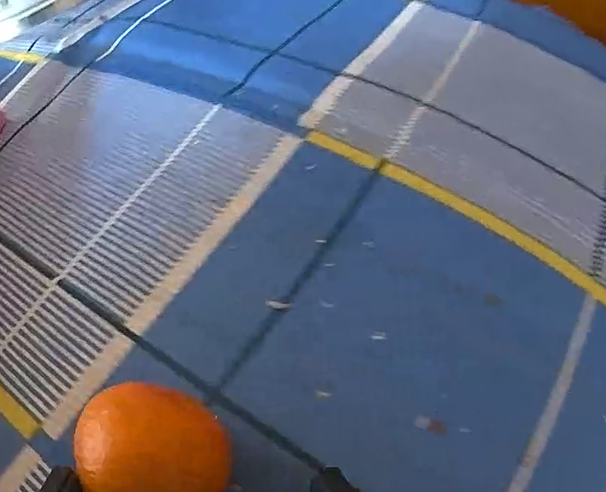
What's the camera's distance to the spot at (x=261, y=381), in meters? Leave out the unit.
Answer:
0.138
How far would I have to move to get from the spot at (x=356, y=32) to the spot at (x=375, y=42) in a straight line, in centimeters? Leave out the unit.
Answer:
1.4
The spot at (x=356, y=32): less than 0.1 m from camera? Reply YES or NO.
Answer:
NO.
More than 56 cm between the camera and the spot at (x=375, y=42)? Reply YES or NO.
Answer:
NO.
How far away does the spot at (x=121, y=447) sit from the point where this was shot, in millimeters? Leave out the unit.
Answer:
91
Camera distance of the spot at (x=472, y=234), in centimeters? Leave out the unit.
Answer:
16.8
